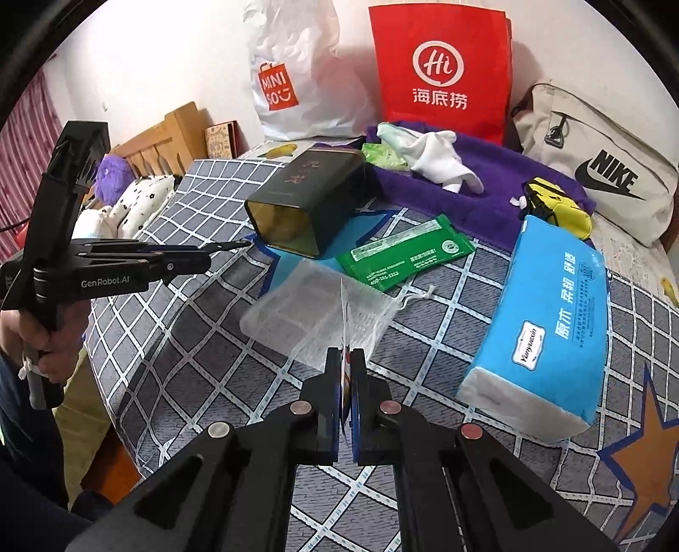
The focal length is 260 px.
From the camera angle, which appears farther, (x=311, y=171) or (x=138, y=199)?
(x=138, y=199)

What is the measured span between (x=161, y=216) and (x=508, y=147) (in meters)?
0.64

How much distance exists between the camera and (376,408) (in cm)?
8.0

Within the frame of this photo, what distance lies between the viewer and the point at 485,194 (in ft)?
0.93

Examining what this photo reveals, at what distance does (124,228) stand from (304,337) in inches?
45.55

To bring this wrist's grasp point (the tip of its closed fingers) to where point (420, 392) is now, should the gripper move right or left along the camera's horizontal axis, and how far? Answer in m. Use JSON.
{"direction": "right", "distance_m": 0.049}

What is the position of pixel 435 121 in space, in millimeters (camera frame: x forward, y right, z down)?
(367, 157, -291)

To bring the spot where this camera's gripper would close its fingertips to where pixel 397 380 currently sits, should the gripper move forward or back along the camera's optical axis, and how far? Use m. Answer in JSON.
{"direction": "forward", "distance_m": 0.036}

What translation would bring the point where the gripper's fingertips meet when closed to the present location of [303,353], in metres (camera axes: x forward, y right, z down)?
(0.058, -0.032, 0.011)

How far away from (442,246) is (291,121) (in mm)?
387

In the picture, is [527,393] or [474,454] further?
[527,393]

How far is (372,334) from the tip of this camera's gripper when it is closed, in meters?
0.07

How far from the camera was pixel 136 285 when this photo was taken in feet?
0.40

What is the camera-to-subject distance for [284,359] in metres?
0.19

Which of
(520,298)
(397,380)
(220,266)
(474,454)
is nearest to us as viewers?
(474,454)

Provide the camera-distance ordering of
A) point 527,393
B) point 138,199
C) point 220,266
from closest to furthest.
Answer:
point 527,393, point 220,266, point 138,199

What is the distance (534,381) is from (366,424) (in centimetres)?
9.3

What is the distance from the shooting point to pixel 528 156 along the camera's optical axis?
0.31m

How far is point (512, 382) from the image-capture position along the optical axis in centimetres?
10.4

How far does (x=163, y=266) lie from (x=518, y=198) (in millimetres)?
390

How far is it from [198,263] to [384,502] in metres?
0.22

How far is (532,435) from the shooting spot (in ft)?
0.39

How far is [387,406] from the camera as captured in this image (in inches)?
3.08

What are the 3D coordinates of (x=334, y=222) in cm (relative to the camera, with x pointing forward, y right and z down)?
(25.2, -1.1, -6.6)

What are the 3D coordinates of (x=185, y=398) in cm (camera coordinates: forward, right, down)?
(17.0, -12.9, 8.9)

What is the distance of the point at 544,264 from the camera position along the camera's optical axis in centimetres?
14.2

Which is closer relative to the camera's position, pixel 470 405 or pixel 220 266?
pixel 470 405
